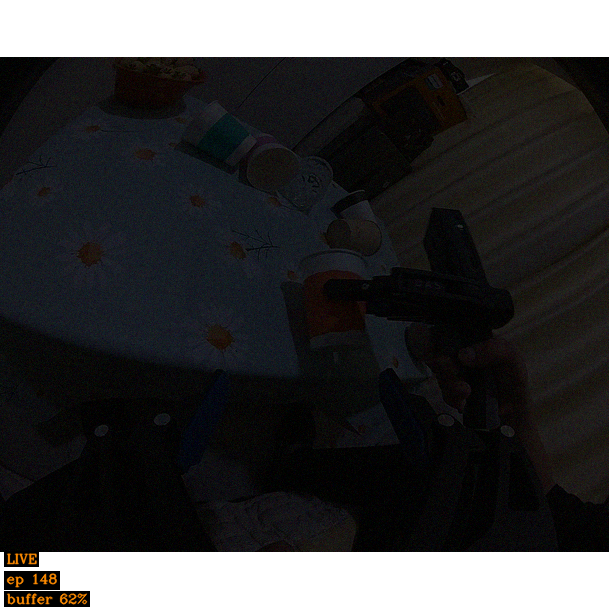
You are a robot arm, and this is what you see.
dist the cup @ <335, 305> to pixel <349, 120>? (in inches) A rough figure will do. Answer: Roughly 58 inches
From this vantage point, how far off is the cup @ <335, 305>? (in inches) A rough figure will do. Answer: Roughly 8 inches
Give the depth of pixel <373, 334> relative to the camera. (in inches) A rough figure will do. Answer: Roughly 14 inches
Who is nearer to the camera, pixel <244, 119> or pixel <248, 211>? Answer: Pixel <248, 211>
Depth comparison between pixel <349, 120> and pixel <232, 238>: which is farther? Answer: Pixel <349, 120>
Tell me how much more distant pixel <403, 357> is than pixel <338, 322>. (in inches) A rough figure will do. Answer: Roughly 8 inches
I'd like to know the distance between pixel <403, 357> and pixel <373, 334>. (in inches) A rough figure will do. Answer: Roughly 4 inches
